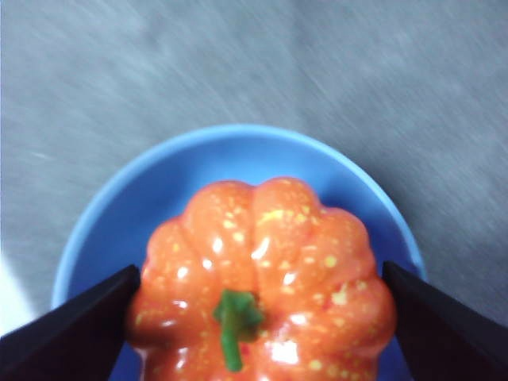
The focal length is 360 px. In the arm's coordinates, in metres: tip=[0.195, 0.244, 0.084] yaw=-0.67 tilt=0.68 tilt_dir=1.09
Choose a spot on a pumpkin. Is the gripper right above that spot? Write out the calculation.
Pumpkin: pixel (262, 279)
Where the gripper would land: (263, 275)
Error right in the picture: about 0.004 m
Error up in the picture: about -0.003 m
Picture right, in the arm's axes = (cos(yaw), sin(yaw)) = (cos(-0.67), sin(-0.67)) = (0.784, -0.621)
Picture up, in the arm's axes = (-sin(yaw), cos(yaw)) = (0.621, 0.784)
Move = error right * picture right + error up * picture up = 0.004 * (0.784, -0.621) + (-0.003) * (0.621, 0.784) = (0.001, -0.005) m
Goal = tip + move = (0.195, 0.244) + (0.001, -0.005) = (0.196, 0.239) m
Distance to move = sqrt(0.001^2 + (-0.005)^2) = 0.005 m
Lined up (within 0.02 m)? 0.005 < 0.02, so yes
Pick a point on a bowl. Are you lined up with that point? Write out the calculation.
Bowl: pixel (119, 221)
Where the gripper would land: (263, 275)
Error right in the picture: about -0.062 m
Error up in the picture: about 0.022 m
Picture right, in the arm's axes = (cos(yaw), sin(yaw)) = (cos(-0.67), sin(-0.67)) = (0.784, -0.621)
Picture up, in the arm's axes = (-sin(yaw), cos(yaw)) = (0.621, 0.784)
Move = error right * picture right + error up * picture up = -0.062 * (0.784, -0.621) + 0.022 * (0.621, 0.784) = (-0.035, 0.056) m
Goal = tip + move = (0.195, 0.244) + (-0.035, 0.056) = (0.160, 0.300) m
Distance to move = sqrt((-0.035)^2 + 0.056^2) = 0.066 m
Lined up (within 0.02 m)? 0.066 >= 0.02, so no
